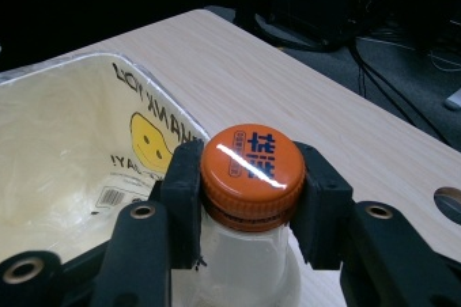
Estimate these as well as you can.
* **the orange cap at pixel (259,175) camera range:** 8.0 cm
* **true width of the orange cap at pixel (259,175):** 2.8 cm
